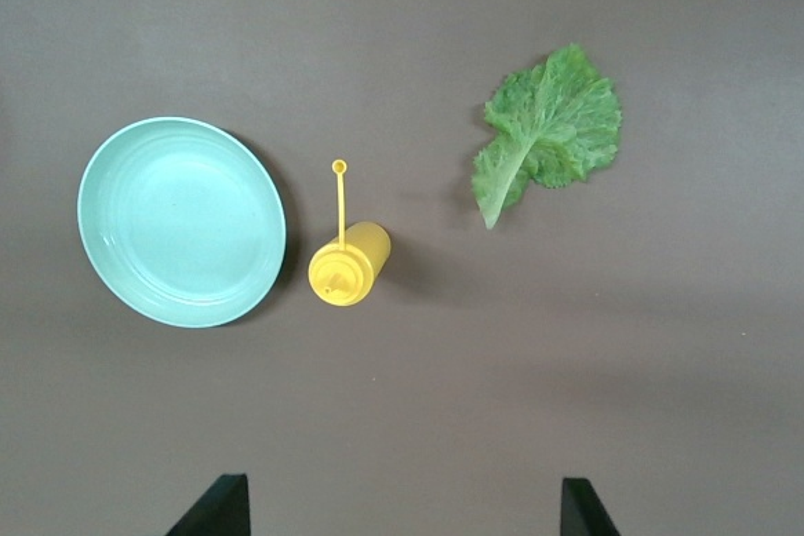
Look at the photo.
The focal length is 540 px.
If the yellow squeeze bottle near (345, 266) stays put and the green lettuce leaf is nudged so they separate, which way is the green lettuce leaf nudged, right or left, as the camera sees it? right
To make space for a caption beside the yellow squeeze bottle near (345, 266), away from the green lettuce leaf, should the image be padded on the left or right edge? left
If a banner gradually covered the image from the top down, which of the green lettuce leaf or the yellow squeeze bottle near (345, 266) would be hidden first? the green lettuce leaf
